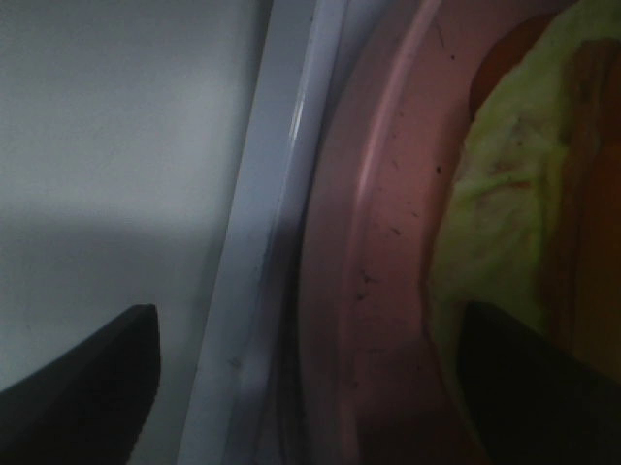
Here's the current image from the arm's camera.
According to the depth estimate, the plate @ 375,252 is 0.113m from the camera.
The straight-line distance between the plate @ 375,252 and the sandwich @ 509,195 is 0.035m.
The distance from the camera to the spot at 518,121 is 0.115m.
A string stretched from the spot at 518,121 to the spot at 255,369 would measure 0.085m.
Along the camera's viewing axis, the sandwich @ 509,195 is 0.116m out.
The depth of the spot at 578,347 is 0.111m.
